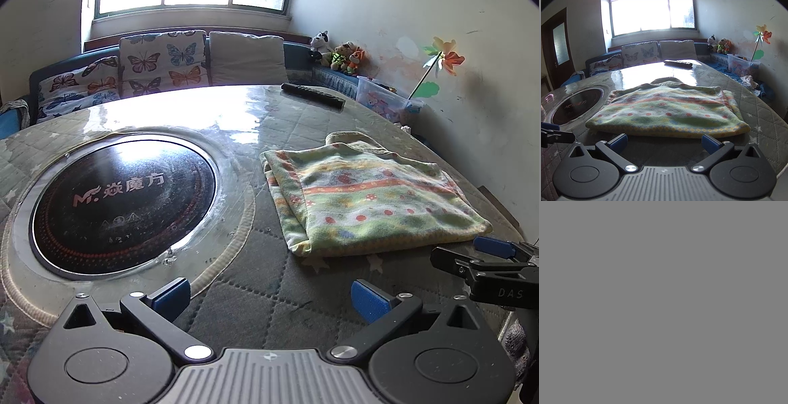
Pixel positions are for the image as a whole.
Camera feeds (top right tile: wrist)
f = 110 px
distance the black remote control at pixel (677, 63) and pixel (580, 77)
In cm, please. Answer in a sentence.
The estimated distance from pixel (580, 77) to the black remote control at pixel (677, 63) is 167.5 cm.
Compared with pixel (580, 77), is the black remote control at pixel (677, 63) farther from the camera? (Y/N)
N
I want the one farther from the camera, pixel (704, 27) or pixel (714, 56). Answer in a sentence.
Comparing pixel (714, 56) and pixel (704, 27), the more distant object is pixel (704, 27).
depth check: pixel (624, 74) vs pixel (720, 177), which is farther
Answer in a sentence.
Checking pixel (624, 74) against pixel (720, 177), the farther from the camera turns out to be pixel (624, 74).
Depth-wise, which is further back, pixel (646, 97) or pixel (709, 83)? Answer in a sentence.
Comparing pixel (646, 97) with pixel (709, 83), the object at greater depth is pixel (709, 83).
What is the direct line distance between pixel (704, 27) and pixel (646, 97) (cm)? Answer in a sentence.
As the crow flies, pixel (704, 27) to pixel (646, 97) is 267.7 cm.
